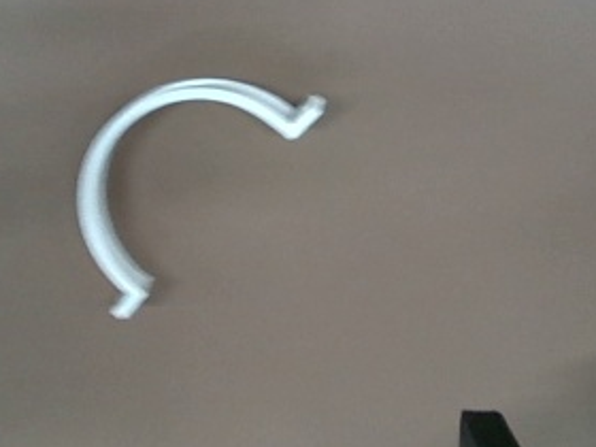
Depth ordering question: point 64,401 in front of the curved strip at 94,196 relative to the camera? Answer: no
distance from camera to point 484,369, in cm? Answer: around 59.7 cm
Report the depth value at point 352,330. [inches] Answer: around 23.2 in
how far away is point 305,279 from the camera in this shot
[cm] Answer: around 57.4 cm
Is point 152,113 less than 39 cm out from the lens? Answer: no
